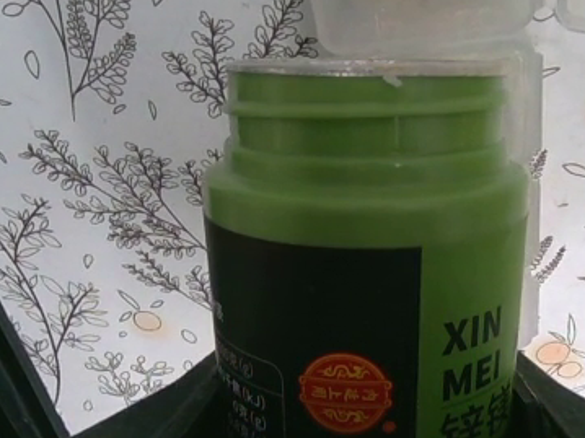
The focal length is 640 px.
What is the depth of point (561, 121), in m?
0.149
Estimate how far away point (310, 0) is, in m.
0.132
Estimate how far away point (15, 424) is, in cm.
24.7
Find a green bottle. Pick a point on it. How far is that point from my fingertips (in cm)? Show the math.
Where the fingertips would meet: at (369, 342), depth ≈ 14.9 cm
Green bottle: at (365, 194), depth ≈ 7.8 cm
Ahead = object depth - fingertip depth = 7.8 - 14.9 = -7.1 cm
Right of the fingertips ≈ 0.0 cm
Down from the fingertips ≈ -2.7 cm
Straight-line distance = sqrt(ahead^2 + right^2 + down^2) = sqrt((-7.1)^2 + 0.0^2 + (-2.7)^2) = 7.6 cm
